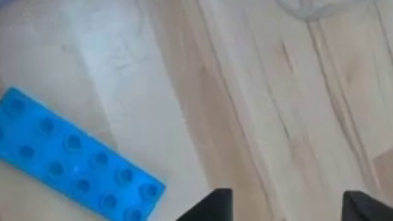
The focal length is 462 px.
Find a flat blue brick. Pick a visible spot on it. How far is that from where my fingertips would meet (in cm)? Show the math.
Where the fingertips would meet: at (291, 208), depth ≈ 10.9 cm
Flat blue brick: at (70, 160), depth ≈ 23.8 cm
Ahead = object depth - fingertip depth = 23.8 - 10.9 = 12.9 cm
Right of the fingertips ≈ -10.2 cm
Down from the fingertips ≈ -0.2 cm
Distance = √(ahead² + right² + down²) = √(12.9² + (-10.2)² + (-0.2)²) = 16.4 cm
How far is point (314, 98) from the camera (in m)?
0.330
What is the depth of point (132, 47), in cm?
26.8
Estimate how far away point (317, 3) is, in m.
0.334
